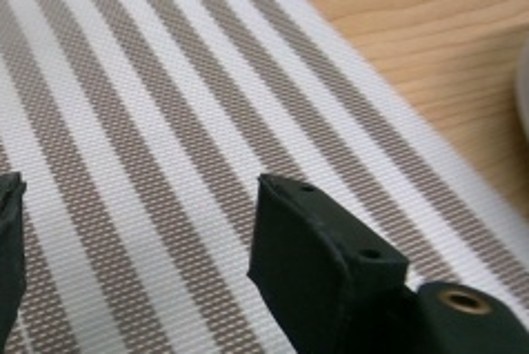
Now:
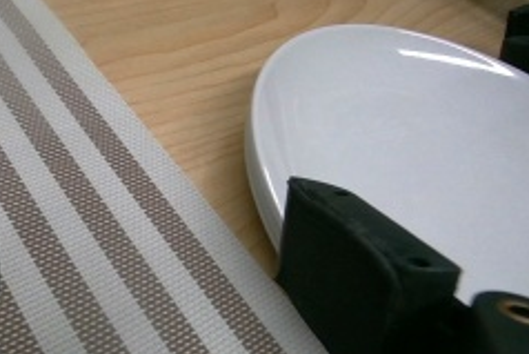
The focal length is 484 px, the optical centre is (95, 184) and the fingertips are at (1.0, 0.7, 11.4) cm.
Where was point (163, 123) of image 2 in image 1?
[407, 81]
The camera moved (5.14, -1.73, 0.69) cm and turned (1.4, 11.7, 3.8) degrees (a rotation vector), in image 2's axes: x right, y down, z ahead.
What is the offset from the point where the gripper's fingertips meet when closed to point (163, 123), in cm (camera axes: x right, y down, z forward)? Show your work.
Match in image 1: (407, 81)
Lens distortion: small
Corrected for the turn = (407, 81) rotated by (-1.4, -11.7, -3.8) degrees = (275, 87)
Shift in x = 275 − 163 = 112 px
Pixels from centre = 275 − 95 = 180 px
Depth = (focal length × move right − pixels from centre × move ahead) ÷ shift = (484 × 5.14 − 180 × 0.69) ÷ 112 = (2487.76 − 124.2) ÷ 112 = 2363.56 ÷ 112 = 21.1 cm
Right of the camera = (x − centre x) × depth ÷ focal length = (163 − 95) × 21.1 ÷ 484 = 3.0 cm
Down from the camera = (y − centre y) × depth ÷ focal length = (123 − 184) × 21.1 ÷ 484 = -2.7 cm
Offset = (right, down, depth) − fingertips = (3.0, -2.7, 21.1) − (1.0, 0.7, 11.4) = (2.0, -3.4, 9.7) cm
Between the fingers? no
